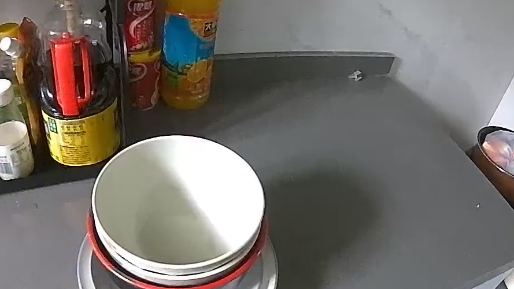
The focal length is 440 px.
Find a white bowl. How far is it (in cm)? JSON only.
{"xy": [177, 203], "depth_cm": 43.8}
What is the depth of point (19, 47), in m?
0.423
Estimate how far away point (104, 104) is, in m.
0.481
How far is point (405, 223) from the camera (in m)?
0.572
